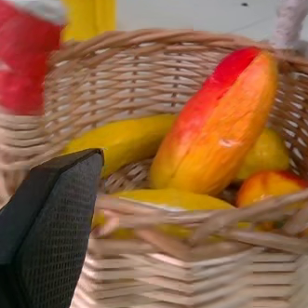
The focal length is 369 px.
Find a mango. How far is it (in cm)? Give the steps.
Location: (217, 125)
Edge pixels: (186, 105), (253, 146)
Span in the image = sqrt((253 - 186)^2 + (146 - 105)^2) = 79 px
True span ≈ 4.6 cm
Depth = focal length * true span / span in the image = 369 * 4.6 / 79 = 21.5 cm
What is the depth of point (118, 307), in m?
0.132
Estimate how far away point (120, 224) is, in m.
0.112
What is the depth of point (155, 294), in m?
0.127
